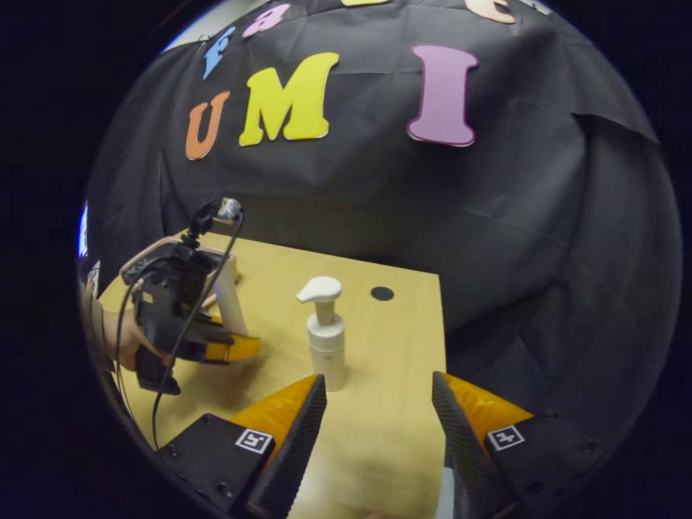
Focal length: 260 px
Do you think the spot at pixel (581, 211) or the pump bottle near (324, 332) is closer to the camera? the pump bottle near (324, 332)
Do you think the spot at pixel (281, 162) or the spot at pixel (256, 448) is closer to the camera? the spot at pixel (256, 448)
Do you think the spot at pixel (417, 406) or the spot at pixel (554, 390) is closer to the camera? the spot at pixel (417, 406)
